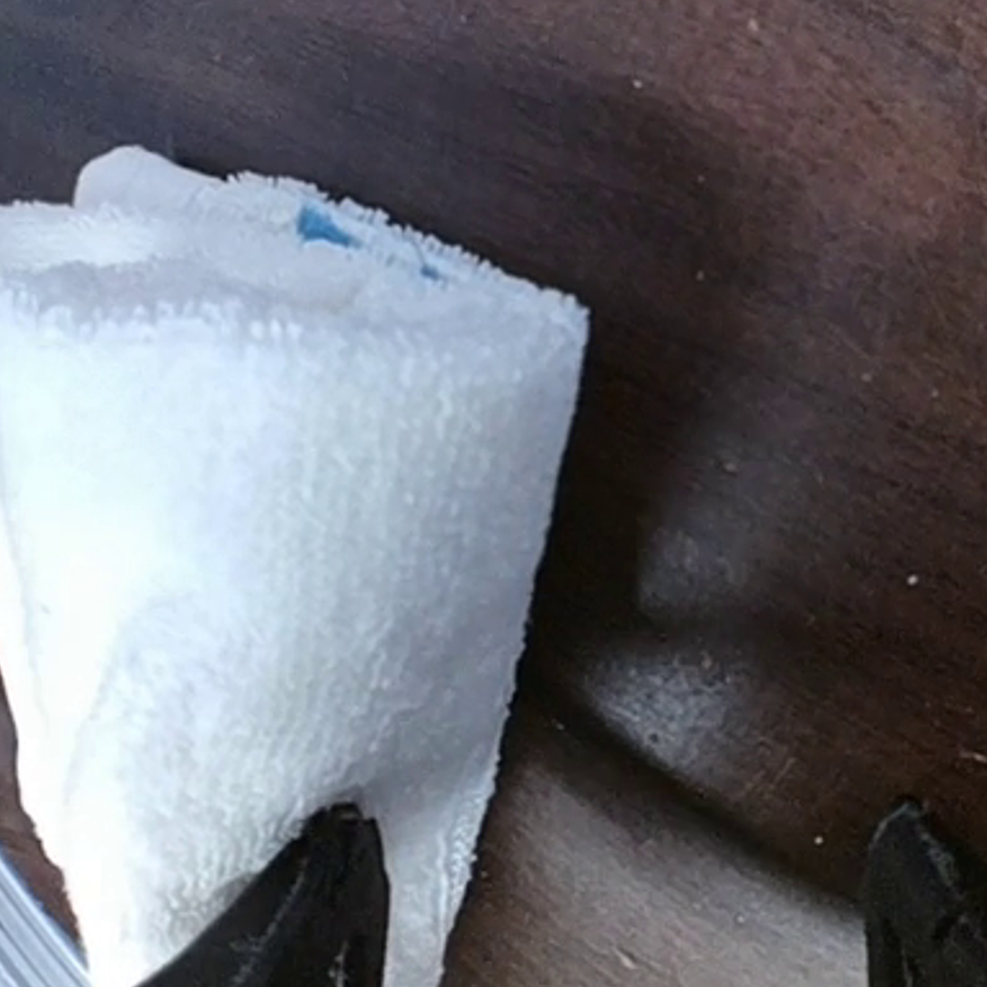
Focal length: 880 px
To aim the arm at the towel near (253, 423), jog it 1 inch to the left and 2 inches up.
